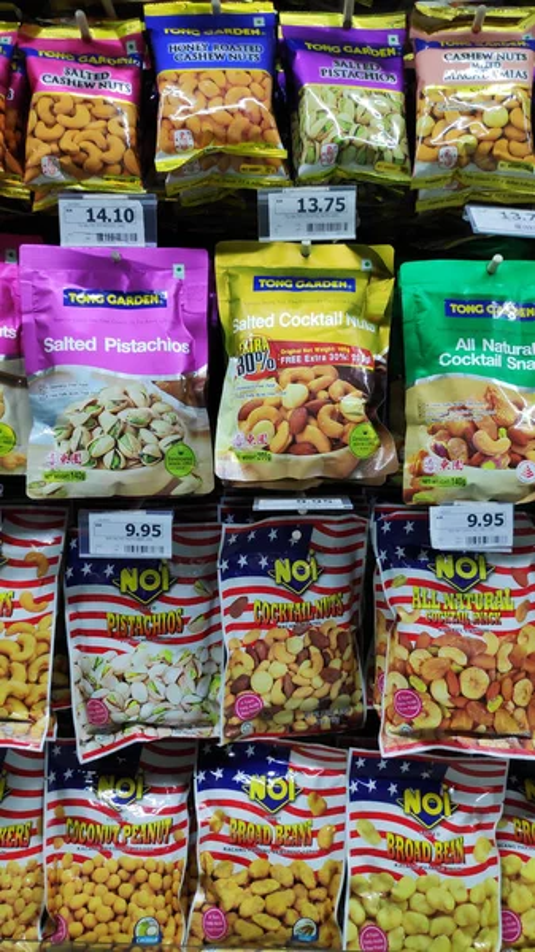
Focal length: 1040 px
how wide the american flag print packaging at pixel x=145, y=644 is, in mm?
The width across the american flag print packaging at pixel x=145, y=644 works out to 139 millimetres.
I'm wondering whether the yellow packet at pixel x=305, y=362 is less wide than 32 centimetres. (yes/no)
yes
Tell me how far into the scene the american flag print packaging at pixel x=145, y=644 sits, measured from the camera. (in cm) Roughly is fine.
From the viewpoint of this photo, the american flag print packaging at pixel x=145, y=644 is 94 centimetres away.
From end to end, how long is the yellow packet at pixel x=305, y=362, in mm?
In the real world, the longest dimension of the yellow packet at pixel x=305, y=362 is about 195 millimetres.
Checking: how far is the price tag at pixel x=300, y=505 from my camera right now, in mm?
The distance between the lens and the price tag at pixel x=300, y=505 is 866 millimetres.
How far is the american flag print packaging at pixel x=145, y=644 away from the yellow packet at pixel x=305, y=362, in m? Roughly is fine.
Measured point to point, the american flag print packaging at pixel x=145, y=644 and the yellow packet at pixel x=305, y=362 are 0.29 metres apart.
